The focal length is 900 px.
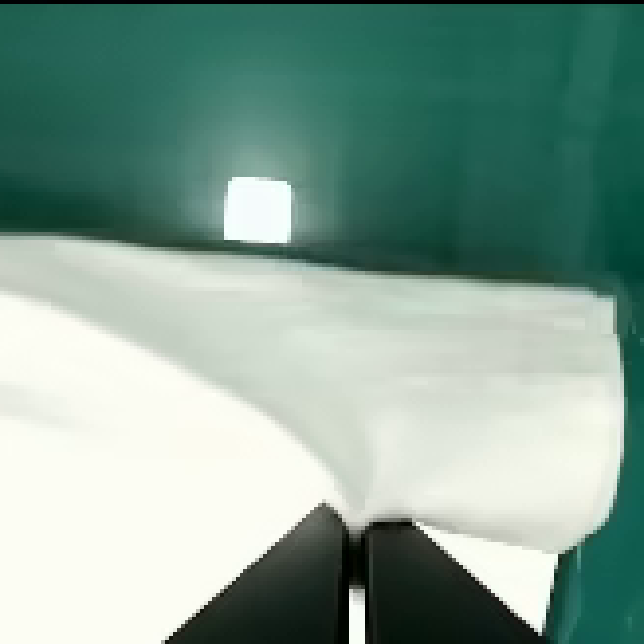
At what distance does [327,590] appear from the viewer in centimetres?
12.0

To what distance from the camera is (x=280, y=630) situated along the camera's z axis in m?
0.109

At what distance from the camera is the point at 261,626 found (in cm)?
10.9

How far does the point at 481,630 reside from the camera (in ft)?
0.363

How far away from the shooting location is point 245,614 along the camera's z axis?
0.370 feet

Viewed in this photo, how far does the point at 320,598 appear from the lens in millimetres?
118

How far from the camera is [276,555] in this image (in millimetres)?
134

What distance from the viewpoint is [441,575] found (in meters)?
0.128
